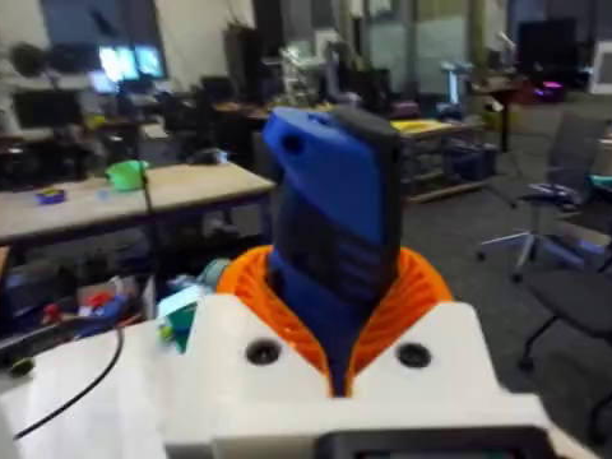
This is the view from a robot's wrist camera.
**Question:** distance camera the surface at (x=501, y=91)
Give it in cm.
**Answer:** 499.7

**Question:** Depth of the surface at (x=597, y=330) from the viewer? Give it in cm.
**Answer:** 162.6

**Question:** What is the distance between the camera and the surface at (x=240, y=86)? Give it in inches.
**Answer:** 213.9

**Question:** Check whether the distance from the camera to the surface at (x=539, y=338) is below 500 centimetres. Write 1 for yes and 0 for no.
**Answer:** 1

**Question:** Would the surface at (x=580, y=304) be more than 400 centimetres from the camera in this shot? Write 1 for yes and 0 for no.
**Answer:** 0

